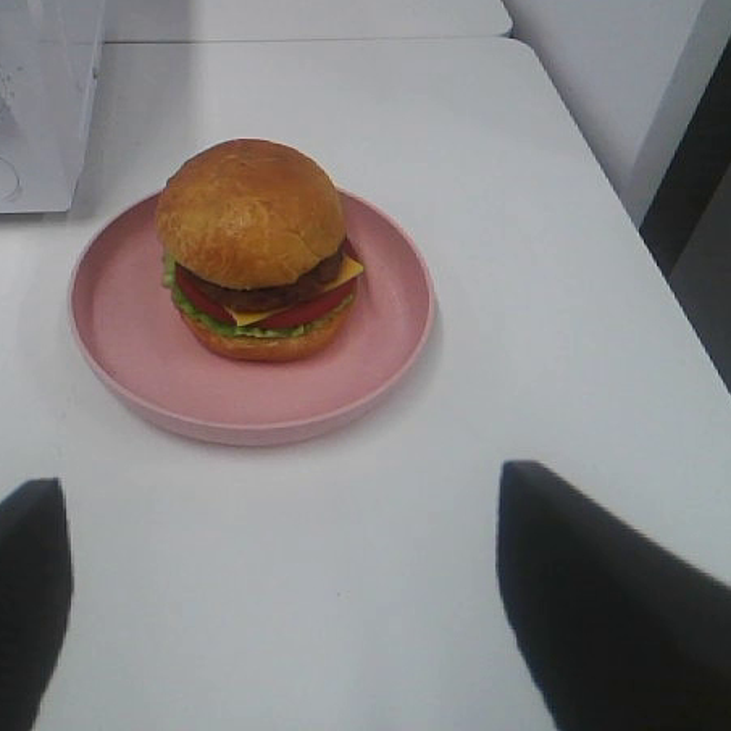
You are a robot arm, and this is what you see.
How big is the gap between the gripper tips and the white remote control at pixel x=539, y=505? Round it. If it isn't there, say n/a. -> n/a
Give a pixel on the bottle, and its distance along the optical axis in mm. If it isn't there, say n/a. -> n/a
